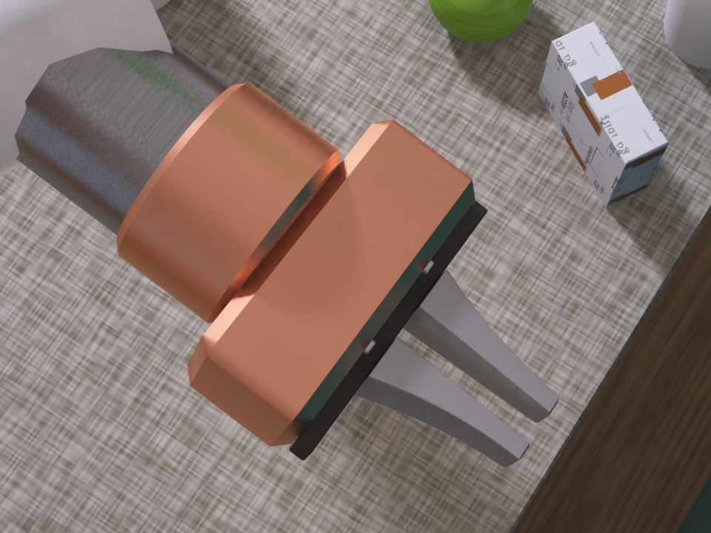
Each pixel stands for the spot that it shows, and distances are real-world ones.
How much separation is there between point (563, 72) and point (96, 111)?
0.442 m

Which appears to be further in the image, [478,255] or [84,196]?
[478,255]

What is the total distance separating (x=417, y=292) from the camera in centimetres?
48.7

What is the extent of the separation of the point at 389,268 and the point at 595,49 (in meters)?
0.409

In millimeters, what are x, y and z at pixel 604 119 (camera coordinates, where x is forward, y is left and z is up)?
(830, -137, 81)

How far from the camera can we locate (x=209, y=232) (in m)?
0.454

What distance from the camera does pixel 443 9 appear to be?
34.85 inches

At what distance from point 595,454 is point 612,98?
0.754 m

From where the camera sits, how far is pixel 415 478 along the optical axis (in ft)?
2.768

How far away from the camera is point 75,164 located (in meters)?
0.465

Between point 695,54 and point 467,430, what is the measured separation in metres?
0.489

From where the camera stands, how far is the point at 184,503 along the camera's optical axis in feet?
2.756

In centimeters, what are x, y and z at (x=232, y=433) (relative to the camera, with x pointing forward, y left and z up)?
(85.1, 6.9, -9.4)

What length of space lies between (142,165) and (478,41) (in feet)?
1.560

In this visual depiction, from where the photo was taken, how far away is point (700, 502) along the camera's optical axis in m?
1.461

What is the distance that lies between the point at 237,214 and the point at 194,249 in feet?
0.058

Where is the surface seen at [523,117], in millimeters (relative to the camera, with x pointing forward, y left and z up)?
(908, -101, 90)

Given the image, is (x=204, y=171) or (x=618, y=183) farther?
(x=618, y=183)

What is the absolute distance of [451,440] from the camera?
850 millimetres

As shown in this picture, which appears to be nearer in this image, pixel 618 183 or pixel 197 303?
pixel 197 303

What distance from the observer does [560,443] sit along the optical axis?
2.786 ft
